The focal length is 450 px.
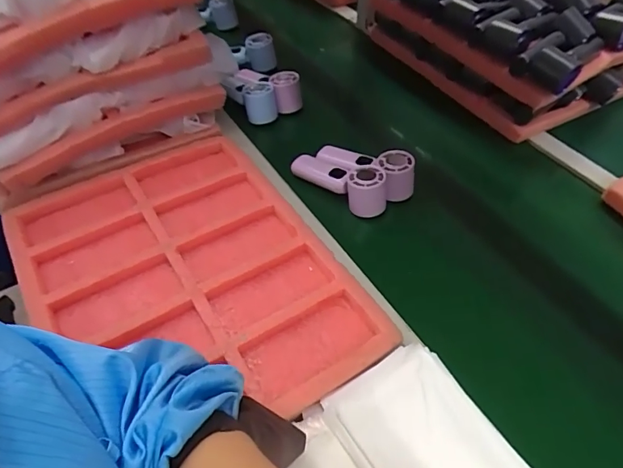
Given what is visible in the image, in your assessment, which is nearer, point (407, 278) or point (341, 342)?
point (341, 342)

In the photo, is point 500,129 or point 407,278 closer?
point 407,278

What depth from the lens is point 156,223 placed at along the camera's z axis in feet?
1.936

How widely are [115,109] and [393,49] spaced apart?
1.944ft

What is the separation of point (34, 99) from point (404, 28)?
26.16 inches

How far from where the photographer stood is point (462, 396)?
16.94 inches

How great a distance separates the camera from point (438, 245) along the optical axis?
0.667 metres

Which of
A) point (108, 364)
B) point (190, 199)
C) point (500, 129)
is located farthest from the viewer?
point (500, 129)

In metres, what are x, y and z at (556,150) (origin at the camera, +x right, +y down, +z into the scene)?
(0.408, -0.139, 0.747)

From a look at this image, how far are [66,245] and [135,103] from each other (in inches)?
8.60

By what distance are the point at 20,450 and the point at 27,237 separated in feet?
1.404

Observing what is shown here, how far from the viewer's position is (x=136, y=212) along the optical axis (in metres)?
0.601

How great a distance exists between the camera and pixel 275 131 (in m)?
0.900

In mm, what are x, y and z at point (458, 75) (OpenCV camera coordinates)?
(264, -284, 807)

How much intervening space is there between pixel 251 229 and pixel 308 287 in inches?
5.02

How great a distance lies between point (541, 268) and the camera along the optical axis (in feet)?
1.891

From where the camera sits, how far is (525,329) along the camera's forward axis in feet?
1.861

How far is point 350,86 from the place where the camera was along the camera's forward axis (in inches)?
35.90

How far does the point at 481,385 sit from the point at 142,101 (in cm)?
60.1

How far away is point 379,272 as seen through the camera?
689 millimetres

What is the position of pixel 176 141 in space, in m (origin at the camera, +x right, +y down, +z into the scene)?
(-0.209, -0.143, 0.695)

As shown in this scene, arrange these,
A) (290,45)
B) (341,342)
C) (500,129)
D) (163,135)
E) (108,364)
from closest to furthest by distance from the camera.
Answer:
(108,364)
(341,342)
(163,135)
(500,129)
(290,45)

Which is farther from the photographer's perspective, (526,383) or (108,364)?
(526,383)
